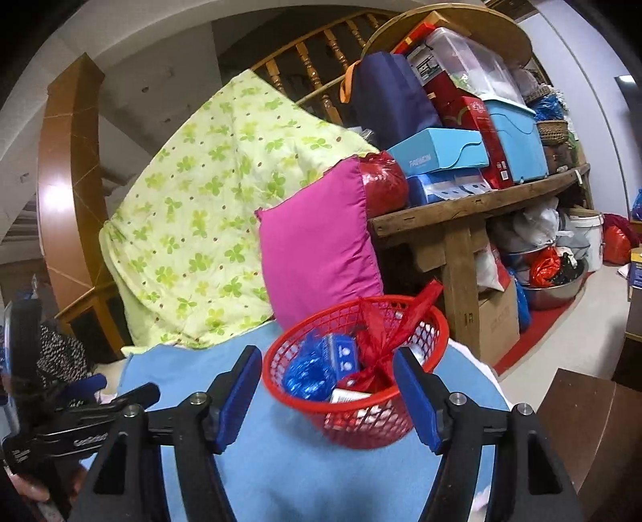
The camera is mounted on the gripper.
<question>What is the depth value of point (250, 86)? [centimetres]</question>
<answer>101.6 cm</answer>
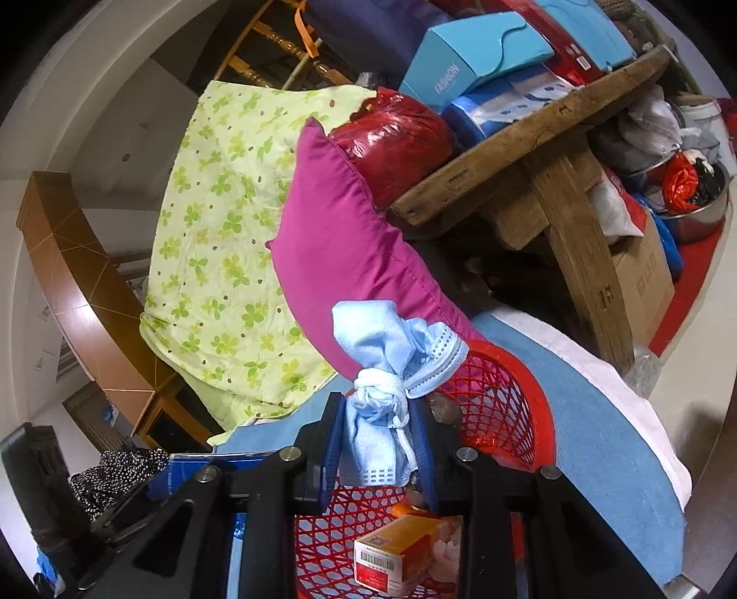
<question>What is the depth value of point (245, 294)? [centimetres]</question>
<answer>108.6 cm</answer>
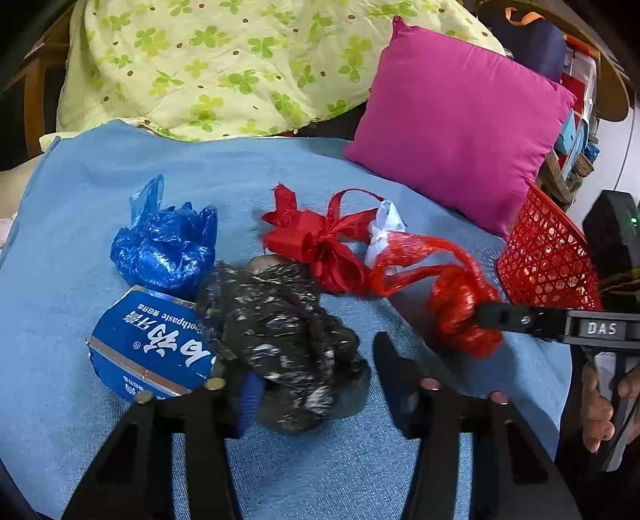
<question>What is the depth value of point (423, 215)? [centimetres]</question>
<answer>35.2 cm</answer>
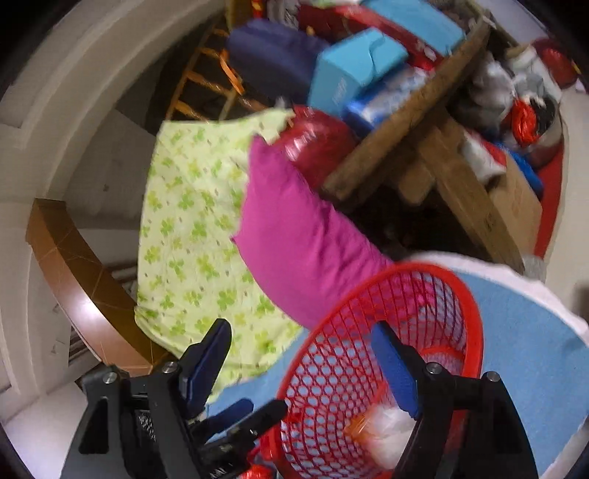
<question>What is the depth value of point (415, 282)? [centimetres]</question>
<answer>22.8 cm</answer>
